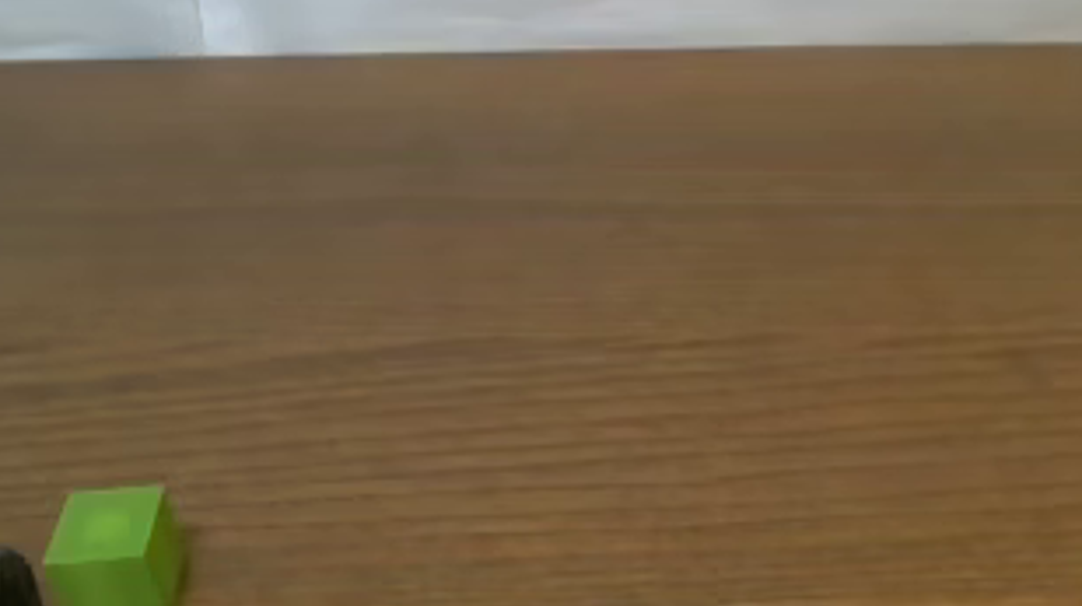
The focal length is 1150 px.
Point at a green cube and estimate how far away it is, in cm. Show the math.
Location: (120, 541)
Opposite edges: (47, 556), (183, 556)
Apparent span = 183 − 47 = 136 px
True span ≈ 3.5 cm
Distance from the camera = focal length × true span / apparent span = 1150 × 3.5 / 136 = 29.6 cm
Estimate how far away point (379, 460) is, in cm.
36.5
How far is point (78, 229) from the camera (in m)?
0.491
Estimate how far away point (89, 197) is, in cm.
51.4
